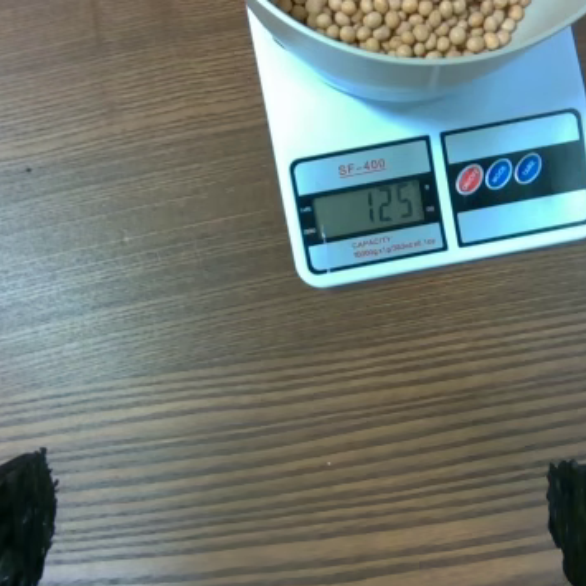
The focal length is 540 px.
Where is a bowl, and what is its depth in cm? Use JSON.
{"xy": [377, 76], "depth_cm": 19.2}
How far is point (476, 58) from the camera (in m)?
0.170
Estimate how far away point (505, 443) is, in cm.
27.1
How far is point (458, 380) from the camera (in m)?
0.272
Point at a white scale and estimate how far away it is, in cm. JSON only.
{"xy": [439, 182], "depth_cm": 25.6}
